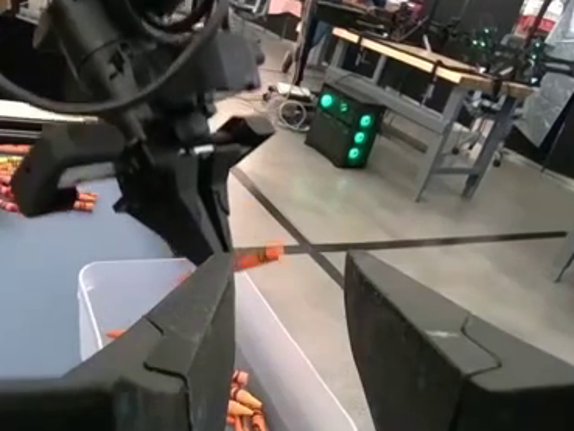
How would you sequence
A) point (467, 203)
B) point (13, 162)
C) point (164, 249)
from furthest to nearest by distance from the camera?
point (467, 203)
point (13, 162)
point (164, 249)

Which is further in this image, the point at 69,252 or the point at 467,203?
the point at 467,203

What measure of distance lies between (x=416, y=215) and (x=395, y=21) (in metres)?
1.636

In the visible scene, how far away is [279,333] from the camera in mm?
353

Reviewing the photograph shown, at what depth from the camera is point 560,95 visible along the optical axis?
4.017 meters

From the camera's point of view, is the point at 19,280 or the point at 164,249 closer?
the point at 19,280

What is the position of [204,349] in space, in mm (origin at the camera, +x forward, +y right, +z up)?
(71, -12, -19)

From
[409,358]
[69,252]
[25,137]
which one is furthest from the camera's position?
[25,137]

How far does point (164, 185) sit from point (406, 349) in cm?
23.7

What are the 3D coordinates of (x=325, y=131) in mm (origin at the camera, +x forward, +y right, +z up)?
(3615, 269, 603)

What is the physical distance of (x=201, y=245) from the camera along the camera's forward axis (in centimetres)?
30.3

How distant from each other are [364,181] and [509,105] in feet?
3.530

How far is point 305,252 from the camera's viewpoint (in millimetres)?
2350

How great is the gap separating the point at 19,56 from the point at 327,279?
173.6 centimetres

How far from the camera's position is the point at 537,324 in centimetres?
234.6

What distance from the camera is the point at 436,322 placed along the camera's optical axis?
0.243 ft

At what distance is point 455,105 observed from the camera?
3.112 meters

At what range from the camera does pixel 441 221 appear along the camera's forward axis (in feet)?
10.343

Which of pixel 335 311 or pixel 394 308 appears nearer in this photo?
pixel 394 308

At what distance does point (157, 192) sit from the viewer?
0.969 feet

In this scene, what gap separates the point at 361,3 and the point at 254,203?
2033mm

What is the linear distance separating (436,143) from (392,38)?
1.030m

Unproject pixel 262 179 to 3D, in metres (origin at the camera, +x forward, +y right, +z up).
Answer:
(2.985, -0.154, 0.215)
